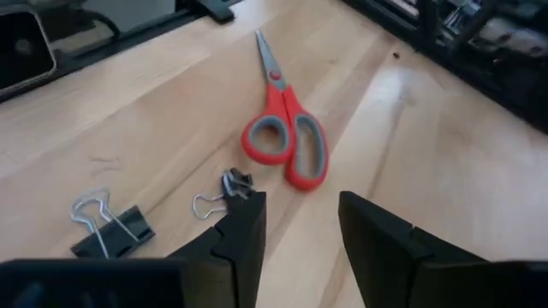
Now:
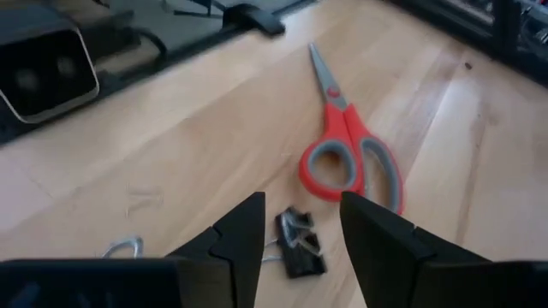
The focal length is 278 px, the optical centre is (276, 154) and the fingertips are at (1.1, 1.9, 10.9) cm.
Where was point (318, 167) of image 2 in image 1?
[259, 137]
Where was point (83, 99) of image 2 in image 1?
[40, 78]
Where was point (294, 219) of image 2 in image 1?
[235, 177]
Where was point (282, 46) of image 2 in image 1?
[231, 32]
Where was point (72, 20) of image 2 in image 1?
[28, 4]
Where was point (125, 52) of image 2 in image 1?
[78, 33]
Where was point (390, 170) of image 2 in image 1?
[320, 143]
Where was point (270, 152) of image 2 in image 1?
[218, 125]
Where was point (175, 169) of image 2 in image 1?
[133, 140]
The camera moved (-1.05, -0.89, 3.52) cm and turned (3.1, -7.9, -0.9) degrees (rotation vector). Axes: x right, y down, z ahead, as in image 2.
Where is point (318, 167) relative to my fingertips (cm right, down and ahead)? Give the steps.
In image 1: (259, 137)
Lens distortion: small
Corrected for the turn = (259, 137) rotated by (-3.1, 7.9, 0.9) degrees = (298, 152)
Parallax in x = 298 - 318 = -20 px
Pixels from centre = 298 - 276 = 22 px
Depth = (focal length * move right - pixels from centre * move ahead) / parallax = (278 * (-1.05) - 22 * 3.52) / (-20) = (-291.9 - 77.44) / (-20) = -369.34 / (-20) = 18.5 cm
Right of the camera = (x - centre x) * depth / focal length = (318 - 276) * 18.5 / 278 = 2.8 cm
Down from the camera = (y - centre y) * depth / focal length = (167 - 154) * 18.5 / 278 = 0.9 cm
Offset = (right, down, depth) - fingertips = (2.8, 0.9, 18.5) - (1.1, 1.9, 10.9) = (1.7, -1.0, 7.6) cm
If I closed now, would that point be between the fingertips? no
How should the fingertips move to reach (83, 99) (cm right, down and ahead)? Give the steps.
In image 1: (40, 78)
Lens distortion: small
Corrected for the turn = (40, 78) rotated by (-3.1, 7.9, 0.9) degrees = (103, 97)
Parallax in x = 103 - 83 = 20 px
Pixels from centre = 103 - 276 = -173 px
Depth = (focal length * move right - pixels from centre * move ahead) / parallax = (278 * (-1.05) - (-173) * 3.52) / 20 = (-291.9 - (-608.96)) / 20 = 317.06 / 20 = 15.9 cm
Right of the camera ~ -11.2 cm
Down from the camera ~ -3.2 cm
Offset = (right, down, depth) - fingertips = (-11.2, -3.2, 15.9) - (1.1, 1.9, 10.9) = (-12.3, -5.1, 5.0) cm
If I closed now, would that point be between the fingertips? no
